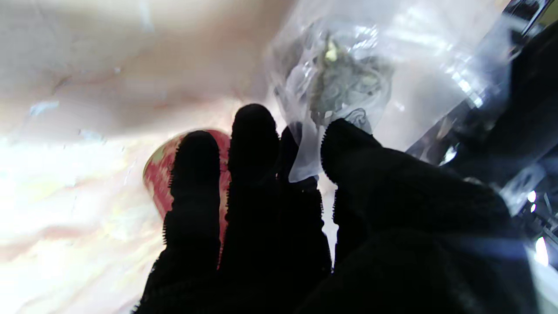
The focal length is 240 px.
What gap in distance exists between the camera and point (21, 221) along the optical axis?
17.9 cm

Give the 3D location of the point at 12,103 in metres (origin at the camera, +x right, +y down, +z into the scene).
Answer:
(-0.157, -0.029, 0.135)

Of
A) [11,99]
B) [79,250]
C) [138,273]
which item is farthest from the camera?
[138,273]

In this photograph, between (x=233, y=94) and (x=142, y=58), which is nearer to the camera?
(x=142, y=58)

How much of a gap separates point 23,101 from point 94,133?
0.043 m

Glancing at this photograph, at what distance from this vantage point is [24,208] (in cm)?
17.5

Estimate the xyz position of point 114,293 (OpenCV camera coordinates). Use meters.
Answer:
(-0.229, 0.189, 0.318)

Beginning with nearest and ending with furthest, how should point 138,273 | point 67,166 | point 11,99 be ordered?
point 11,99 → point 67,166 → point 138,273

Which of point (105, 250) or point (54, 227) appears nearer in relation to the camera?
point (54, 227)

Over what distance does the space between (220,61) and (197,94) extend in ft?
0.117

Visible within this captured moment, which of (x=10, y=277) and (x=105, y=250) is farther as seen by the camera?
(x=105, y=250)

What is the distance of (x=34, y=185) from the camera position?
170 millimetres

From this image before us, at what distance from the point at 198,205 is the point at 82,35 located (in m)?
0.127

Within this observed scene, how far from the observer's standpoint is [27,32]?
12.1cm

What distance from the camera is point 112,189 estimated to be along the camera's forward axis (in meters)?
0.217

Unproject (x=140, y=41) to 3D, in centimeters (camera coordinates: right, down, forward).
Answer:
(-9.5, -7.4, 15.7)

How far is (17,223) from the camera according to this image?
0.586ft

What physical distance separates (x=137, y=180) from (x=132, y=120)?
0.228 feet

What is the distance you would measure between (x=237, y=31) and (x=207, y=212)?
0.527 ft

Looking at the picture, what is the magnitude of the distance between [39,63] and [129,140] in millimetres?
77

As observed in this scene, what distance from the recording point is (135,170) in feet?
0.722

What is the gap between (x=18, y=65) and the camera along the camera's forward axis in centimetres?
12.6

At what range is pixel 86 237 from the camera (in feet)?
0.760
